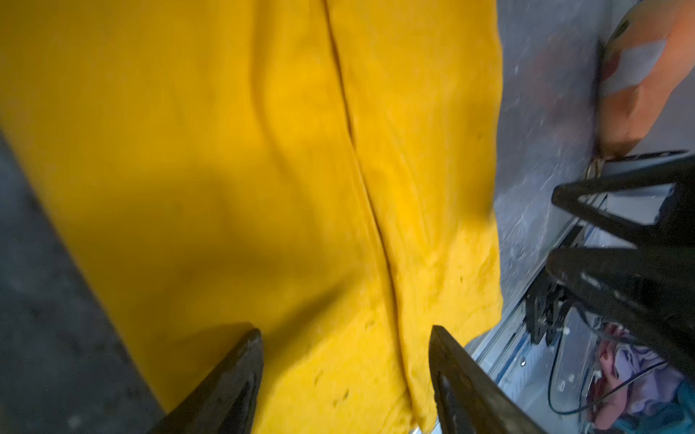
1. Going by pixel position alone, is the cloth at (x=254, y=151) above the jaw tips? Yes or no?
yes
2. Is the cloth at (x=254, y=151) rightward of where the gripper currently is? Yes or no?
no
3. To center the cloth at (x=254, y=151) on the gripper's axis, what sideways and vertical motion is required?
left by 34 mm / up by 65 mm
